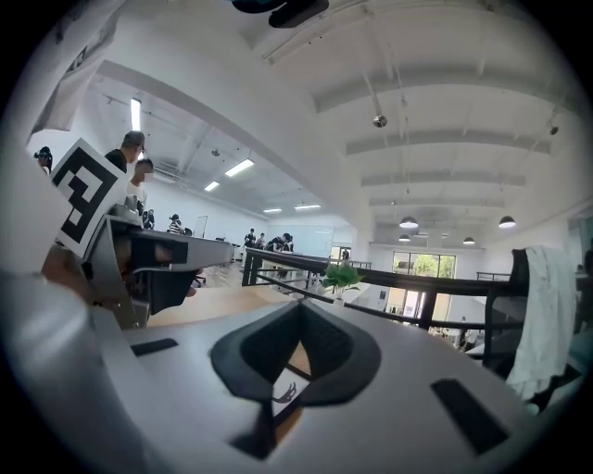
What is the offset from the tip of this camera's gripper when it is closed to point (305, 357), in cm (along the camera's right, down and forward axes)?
(1.9, 32.8, 22.9)

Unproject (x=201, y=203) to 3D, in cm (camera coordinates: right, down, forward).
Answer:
(-361.2, -103.6, 437.4)

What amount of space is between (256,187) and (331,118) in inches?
141.77

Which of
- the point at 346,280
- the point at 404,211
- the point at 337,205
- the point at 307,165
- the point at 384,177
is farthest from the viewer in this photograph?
the point at 404,211

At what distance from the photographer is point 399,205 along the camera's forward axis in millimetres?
4144

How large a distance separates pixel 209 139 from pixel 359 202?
14.822 ft

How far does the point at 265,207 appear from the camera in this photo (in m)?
5.474

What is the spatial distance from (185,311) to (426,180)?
493.2cm

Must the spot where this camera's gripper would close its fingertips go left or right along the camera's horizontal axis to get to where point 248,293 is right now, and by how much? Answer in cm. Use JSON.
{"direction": "left", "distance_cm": 31.6}

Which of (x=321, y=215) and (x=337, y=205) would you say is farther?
(x=321, y=215)

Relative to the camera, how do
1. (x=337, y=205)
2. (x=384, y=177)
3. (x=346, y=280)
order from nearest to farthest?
1. (x=346, y=280)
2. (x=337, y=205)
3. (x=384, y=177)

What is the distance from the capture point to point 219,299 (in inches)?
23.75

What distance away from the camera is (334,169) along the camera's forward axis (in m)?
2.739

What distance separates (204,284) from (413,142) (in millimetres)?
5169

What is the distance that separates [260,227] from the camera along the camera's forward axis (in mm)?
5589

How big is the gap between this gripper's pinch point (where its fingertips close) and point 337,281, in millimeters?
447

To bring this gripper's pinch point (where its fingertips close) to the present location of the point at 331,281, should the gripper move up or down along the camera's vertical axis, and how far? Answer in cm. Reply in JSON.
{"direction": "down", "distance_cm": 14.2}

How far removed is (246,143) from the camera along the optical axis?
4.449ft

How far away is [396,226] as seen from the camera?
502.6cm

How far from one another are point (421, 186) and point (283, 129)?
4.092 meters

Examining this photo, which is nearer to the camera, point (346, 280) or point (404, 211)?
point (346, 280)

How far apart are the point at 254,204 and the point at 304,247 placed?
263.2cm

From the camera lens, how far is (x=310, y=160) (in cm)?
207.1

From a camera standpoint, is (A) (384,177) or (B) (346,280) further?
(A) (384,177)

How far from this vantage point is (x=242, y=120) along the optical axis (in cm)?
111.9

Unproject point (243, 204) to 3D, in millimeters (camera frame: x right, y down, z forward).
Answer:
(-2265, -1081, 5155)

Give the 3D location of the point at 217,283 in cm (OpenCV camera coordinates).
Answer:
(-180.1, 111.7, 262.7)
